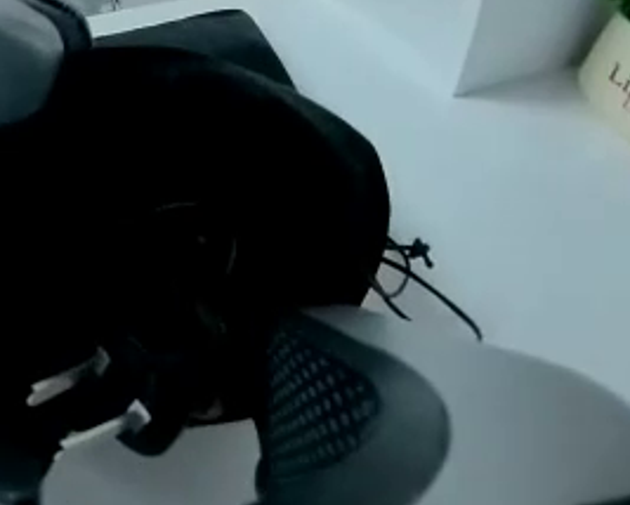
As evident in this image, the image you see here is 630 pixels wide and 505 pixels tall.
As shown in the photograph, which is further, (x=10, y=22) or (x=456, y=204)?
(x=456, y=204)

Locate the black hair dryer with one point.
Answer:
(156, 215)

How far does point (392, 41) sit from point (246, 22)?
144mm

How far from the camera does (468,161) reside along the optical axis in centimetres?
24.1

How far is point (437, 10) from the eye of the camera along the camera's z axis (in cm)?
35.1

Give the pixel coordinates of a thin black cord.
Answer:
(428, 281)

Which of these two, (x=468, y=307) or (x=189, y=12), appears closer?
(x=468, y=307)

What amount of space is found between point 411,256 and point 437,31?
257 mm

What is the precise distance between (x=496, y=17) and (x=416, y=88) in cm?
8.0

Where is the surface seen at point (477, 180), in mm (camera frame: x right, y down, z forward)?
(104, -39, 233)

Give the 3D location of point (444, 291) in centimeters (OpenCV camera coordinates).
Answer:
(6.4, 2.1, 19.4)

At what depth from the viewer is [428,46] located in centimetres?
31.0

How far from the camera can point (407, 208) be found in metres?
0.217

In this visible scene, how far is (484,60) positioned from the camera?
0.837 feet

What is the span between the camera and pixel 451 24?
336 mm

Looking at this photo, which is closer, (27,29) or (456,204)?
(27,29)

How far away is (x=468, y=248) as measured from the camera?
0.208 meters

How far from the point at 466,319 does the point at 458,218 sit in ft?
0.194

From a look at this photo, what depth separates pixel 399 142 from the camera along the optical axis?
9.60 inches
